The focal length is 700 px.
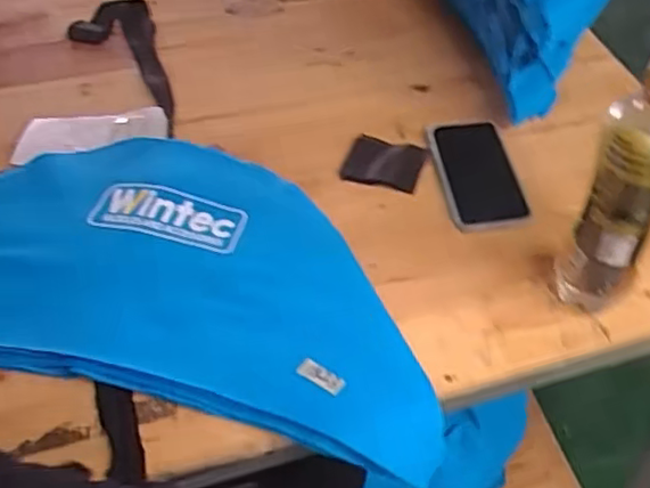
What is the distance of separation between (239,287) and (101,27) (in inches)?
17.68

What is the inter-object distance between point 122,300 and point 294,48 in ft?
1.26

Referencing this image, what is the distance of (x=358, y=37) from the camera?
84.2 centimetres

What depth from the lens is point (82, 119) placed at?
29.18 inches

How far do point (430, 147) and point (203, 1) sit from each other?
38.9 centimetres

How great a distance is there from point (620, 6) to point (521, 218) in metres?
0.82

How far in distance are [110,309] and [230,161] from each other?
0.17 m

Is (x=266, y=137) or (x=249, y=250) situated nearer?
(x=249, y=250)

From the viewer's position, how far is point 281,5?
2.915ft

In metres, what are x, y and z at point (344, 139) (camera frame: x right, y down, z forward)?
(0.022, -0.106, 0.715)

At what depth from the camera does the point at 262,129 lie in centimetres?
73.4

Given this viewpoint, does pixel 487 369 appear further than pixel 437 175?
No

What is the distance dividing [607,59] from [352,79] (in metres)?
0.30

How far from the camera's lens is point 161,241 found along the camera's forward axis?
59.8 cm

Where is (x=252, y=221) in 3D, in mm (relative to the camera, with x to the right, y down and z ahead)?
(-60, -20, 615)

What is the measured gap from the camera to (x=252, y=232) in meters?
0.61

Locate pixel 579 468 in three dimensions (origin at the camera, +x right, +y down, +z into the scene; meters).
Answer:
(0.489, 0.426, 1.299)

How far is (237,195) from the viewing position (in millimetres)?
627

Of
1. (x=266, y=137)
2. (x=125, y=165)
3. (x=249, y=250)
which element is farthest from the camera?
(x=266, y=137)

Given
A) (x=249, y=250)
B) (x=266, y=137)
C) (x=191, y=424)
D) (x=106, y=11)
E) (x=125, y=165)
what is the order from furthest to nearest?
1. (x=106, y=11)
2. (x=266, y=137)
3. (x=125, y=165)
4. (x=249, y=250)
5. (x=191, y=424)

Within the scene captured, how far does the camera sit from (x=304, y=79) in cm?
77.8

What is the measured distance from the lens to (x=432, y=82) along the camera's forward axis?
0.77m

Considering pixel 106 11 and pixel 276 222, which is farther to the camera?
pixel 106 11
